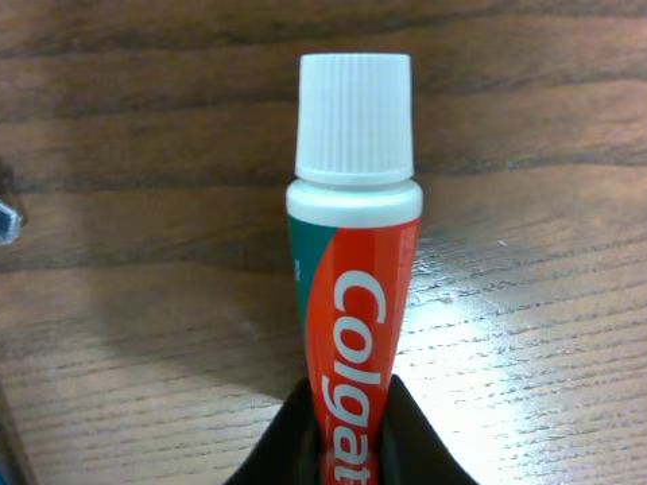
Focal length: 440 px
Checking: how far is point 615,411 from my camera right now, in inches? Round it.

Around 4 in

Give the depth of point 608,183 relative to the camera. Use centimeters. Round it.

Around 8 cm

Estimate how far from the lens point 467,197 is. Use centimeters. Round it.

Around 8 cm

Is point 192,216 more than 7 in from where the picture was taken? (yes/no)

No

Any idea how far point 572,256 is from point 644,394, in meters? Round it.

Around 0.04 m

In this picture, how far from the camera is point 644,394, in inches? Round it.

Around 4 in

